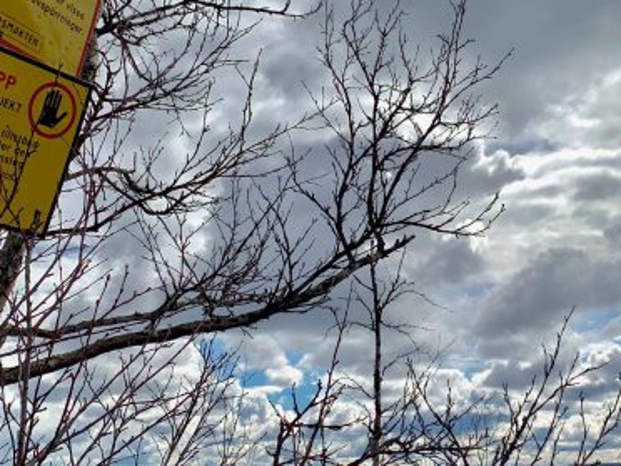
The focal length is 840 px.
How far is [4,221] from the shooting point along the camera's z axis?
2.07 metres

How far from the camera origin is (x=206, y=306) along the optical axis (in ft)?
10.0

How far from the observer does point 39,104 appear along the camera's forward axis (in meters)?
2.12

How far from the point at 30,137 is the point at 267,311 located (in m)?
1.39

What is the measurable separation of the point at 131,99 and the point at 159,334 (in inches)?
53.8

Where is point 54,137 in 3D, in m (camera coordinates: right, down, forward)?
(-0.63, -0.24, 2.15)

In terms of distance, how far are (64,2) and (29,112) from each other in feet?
1.23

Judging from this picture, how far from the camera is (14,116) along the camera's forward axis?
6.77 ft

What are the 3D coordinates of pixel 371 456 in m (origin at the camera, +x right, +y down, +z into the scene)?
(0.15, 0.55, 2.05)

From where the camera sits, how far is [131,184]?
3.80 meters

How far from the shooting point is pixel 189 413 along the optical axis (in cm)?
214

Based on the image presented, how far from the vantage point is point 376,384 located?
14.0 feet

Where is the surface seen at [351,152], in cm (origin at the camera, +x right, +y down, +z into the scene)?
(22, -42, 440)

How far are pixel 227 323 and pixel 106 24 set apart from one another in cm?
156

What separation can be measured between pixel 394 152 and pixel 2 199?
2718 mm

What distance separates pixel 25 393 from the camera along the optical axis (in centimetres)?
181

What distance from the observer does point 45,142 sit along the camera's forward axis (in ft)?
7.03
